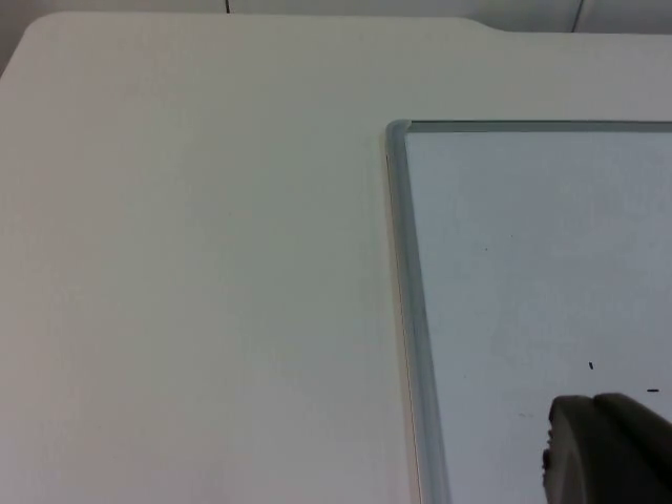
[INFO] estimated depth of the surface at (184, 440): 0.392 m
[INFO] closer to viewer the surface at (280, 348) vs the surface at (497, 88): The surface at (280, 348)
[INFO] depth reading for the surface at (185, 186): 0.538 m
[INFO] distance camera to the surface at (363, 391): 0.419 m
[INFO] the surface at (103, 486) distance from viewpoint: 0.372 m
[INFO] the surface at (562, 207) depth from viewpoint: 0.537 m
